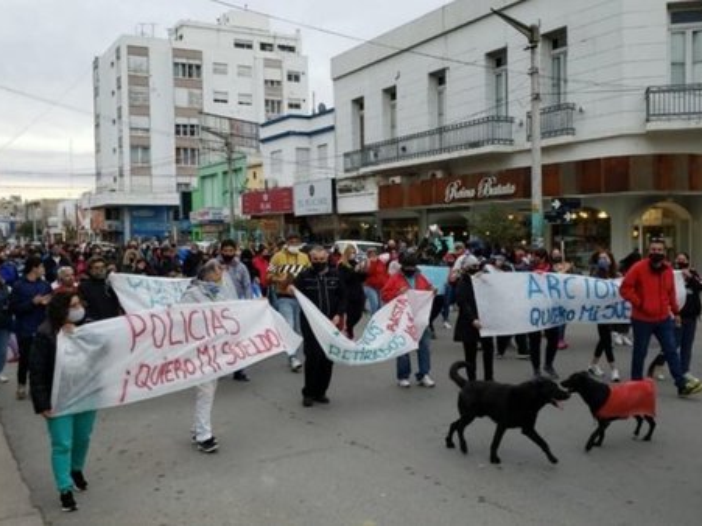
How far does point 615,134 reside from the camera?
21696mm

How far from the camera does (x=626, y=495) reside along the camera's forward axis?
5413 millimetres

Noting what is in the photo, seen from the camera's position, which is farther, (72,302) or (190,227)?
(190,227)

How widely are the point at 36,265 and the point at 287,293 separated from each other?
317cm

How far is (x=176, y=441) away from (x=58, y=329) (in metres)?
1.97

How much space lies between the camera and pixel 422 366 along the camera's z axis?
9.46m

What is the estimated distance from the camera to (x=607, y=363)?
35.5 ft

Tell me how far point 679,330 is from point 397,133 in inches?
968

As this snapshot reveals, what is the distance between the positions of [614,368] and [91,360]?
254 inches

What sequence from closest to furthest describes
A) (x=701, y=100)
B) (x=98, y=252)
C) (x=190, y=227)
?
(x=98, y=252)
(x=701, y=100)
(x=190, y=227)

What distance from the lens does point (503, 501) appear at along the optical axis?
5.35 meters

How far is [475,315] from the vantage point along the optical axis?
8.84 m

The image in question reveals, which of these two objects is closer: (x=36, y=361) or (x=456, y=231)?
(x=36, y=361)

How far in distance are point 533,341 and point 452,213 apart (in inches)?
808

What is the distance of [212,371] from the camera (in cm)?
719

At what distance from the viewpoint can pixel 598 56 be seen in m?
22.3

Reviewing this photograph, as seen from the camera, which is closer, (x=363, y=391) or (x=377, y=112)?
(x=363, y=391)

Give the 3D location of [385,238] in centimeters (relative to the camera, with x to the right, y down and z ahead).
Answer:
(161, -113, 3549)

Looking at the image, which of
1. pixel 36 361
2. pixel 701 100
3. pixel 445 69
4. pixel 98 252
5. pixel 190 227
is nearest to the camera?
pixel 36 361

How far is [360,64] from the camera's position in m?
35.4

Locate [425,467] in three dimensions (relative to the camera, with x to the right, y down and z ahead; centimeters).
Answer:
(61, 166, 616)

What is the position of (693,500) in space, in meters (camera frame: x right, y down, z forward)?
(2.41, 1.67, 5.27)

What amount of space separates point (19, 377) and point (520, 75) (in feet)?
66.6
